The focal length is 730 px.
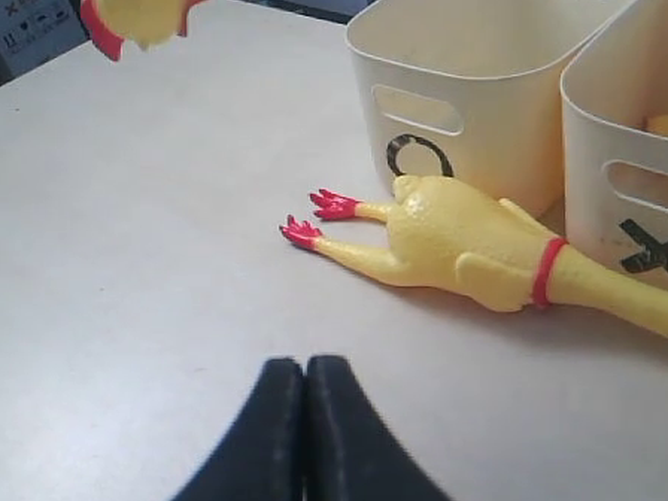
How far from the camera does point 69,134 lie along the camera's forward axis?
2.668 feet

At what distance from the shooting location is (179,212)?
0.667 meters

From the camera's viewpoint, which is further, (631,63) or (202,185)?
(202,185)

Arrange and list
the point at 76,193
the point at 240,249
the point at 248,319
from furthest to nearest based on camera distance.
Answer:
1. the point at 76,193
2. the point at 240,249
3. the point at 248,319

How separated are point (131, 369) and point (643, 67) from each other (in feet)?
1.437

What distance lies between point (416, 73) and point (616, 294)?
0.193 m

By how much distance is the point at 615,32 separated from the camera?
0.506 meters

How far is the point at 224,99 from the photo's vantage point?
0.814 meters

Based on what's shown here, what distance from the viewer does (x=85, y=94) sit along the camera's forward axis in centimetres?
88.1

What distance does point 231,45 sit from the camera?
3.013 ft

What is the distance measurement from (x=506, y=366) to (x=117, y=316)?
29.7 centimetres

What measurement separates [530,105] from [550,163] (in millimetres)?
66

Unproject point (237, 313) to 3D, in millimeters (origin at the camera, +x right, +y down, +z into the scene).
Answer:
(-73, 48, 557)

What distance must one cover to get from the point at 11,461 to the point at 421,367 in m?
0.278

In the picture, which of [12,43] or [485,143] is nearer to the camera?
[485,143]

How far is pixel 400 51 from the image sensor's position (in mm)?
631

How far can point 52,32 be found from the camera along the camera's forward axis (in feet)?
5.639

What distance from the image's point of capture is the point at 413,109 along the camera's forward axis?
539mm

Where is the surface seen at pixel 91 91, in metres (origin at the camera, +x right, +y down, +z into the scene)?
(-0.297, -0.195, 0.885)

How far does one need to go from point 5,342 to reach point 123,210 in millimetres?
164

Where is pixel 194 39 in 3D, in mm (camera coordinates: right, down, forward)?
(-184, -278, 950)

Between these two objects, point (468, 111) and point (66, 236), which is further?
point (66, 236)

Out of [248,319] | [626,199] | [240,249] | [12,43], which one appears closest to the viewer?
[626,199]
